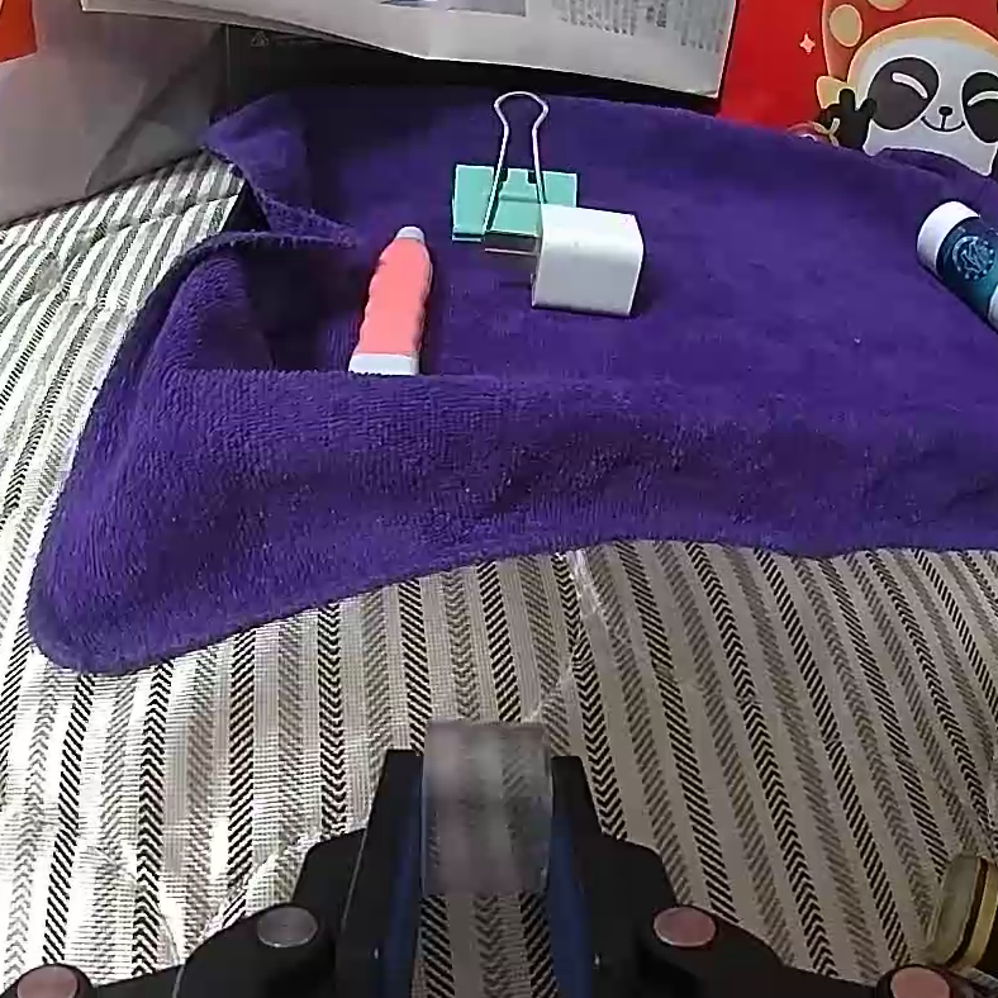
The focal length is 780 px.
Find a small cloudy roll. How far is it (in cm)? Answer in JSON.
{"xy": [490, 822], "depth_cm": 11.6}
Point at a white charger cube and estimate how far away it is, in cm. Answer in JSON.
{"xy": [589, 260], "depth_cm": 20.0}
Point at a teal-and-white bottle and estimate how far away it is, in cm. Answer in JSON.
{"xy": [991, 272], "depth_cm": 24.3}
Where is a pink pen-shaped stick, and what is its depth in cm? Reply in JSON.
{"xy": [390, 304], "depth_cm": 19.0}
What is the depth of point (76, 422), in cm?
17.9
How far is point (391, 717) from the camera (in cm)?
13.6
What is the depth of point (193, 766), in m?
0.12
